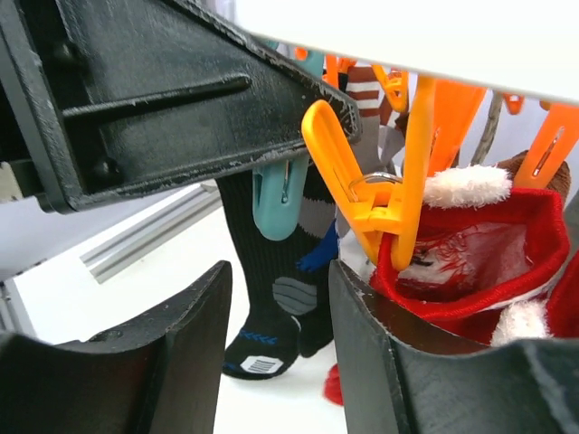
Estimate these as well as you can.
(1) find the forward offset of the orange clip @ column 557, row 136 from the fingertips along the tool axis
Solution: 6.3 centimeters
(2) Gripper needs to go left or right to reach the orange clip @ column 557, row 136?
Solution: Right
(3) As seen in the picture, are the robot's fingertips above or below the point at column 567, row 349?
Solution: Above
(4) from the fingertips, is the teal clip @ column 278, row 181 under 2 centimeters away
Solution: No
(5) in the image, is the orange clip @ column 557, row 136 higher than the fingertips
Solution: Yes
